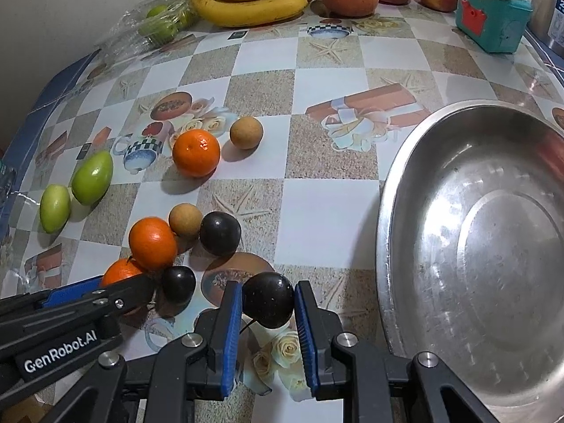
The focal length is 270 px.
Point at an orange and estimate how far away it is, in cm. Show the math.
Position in the image: (195, 149)
Opposite edges: (172, 153), (220, 153)
Span in the image = 220 - 172 = 48 px
Physical span: about 3.6 cm
Distance = focal length * physical span / span in the image = 270 * 3.6 / 48 = 20.2 cm
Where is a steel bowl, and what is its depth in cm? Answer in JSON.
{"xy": [456, 285], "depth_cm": 13.3}
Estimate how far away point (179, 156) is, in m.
0.188
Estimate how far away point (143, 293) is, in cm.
14.0
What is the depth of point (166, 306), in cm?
17.6
